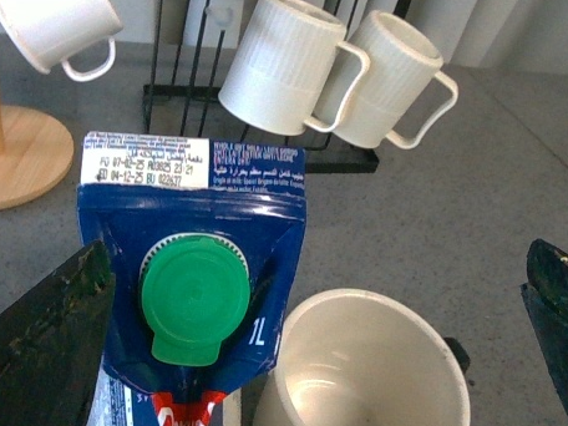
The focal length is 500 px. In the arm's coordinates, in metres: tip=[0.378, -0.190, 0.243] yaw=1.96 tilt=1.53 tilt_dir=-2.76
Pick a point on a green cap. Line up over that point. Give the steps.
Green cap: at (194, 282)
Spot straight below the gripper: (253, 391)
Gap right in the image ≈ -0.020 m
Gap up in the image ≈ 0.019 m
Image right, in the arm's axes = (cos(yaw), sin(yaw)) = (cos(1.96), sin(1.96)) = (-0.379, 0.925)
Image up, in the arm's axes = (-sin(yaw), cos(yaw)) = (-0.925, -0.379)
Move = gap right · image right + gap up · image up = -0.020 · (-0.379, 0.925) + 0.019 · (-0.925, -0.379) = (-0.010, -0.026) m
New position = tip + move = (0.378, -0.190) + (-0.010, -0.026) = (0.368, -0.216) m
Length of the move = √((-0.010)² + (-0.026)²) = 0.028 m
Lined up already (within 0.02 m)? 0.028 ≥ 0.02, so no
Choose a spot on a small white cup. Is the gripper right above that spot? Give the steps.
Small white cup: at (292, 41)
Spot straight below the gripper: (253, 391)
Gap right in the image ≈ 0.024 m
Gap up in the image ≈ 0.283 m
Image right, in the arm's axes = (cos(yaw), sin(yaw)) = (cos(1.96), sin(1.96)) = (-0.379, 0.925)
Image up, in the arm's axes = (-sin(yaw), cos(yaw)) = (-0.925, -0.379)
Move = gap right · image right + gap up · image up = 0.024 · (-0.379, 0.925) + 0.283 · (-0.925, -0.379) = (-0.271, -0.085) m
New position = tip + move = (0.378, -0.190) + (-0.271, -0.085) = (0.107, -0.275) m
Length of the move = √((-0.271)² + (-0.085)²) = 0.284 m
Lined up (within 0.02 m)? 0.284 ≥ 0.02, so no
